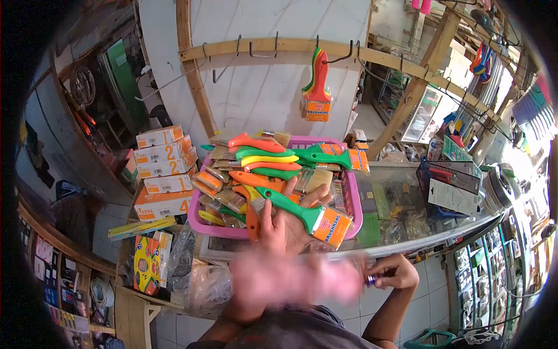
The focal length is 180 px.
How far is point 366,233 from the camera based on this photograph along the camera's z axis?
66.1 cm

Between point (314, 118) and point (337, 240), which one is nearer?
point (337, 240)

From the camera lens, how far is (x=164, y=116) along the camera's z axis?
0.604m

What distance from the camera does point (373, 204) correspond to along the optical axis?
0.721 meters

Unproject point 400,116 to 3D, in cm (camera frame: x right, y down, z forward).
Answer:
(42.3, -23.4, 54.9)

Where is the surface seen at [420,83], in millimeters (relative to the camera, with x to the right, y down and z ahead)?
(447, -322, 418)

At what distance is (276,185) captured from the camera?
0.399m

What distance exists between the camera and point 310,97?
1.311ft

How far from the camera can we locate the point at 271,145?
0.393 metres

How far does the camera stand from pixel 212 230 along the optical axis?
1.174 feet

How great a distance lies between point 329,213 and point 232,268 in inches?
7.83

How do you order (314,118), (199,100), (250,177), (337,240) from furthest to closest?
1. (199,100)
2. (314,118)
3. (250,177)
4. (337,240)

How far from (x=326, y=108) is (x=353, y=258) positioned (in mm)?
354

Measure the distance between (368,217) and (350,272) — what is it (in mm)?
486

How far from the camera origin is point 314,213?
0.324 m

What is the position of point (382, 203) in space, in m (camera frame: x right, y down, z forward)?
(0.428, 0.115, 0.735)

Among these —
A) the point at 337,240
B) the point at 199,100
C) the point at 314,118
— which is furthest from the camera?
the point at 199,100

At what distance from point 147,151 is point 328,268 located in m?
0.678

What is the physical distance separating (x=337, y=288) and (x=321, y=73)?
425 mm

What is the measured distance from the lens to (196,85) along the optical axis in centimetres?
45.2

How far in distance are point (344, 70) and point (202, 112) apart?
49.0cm
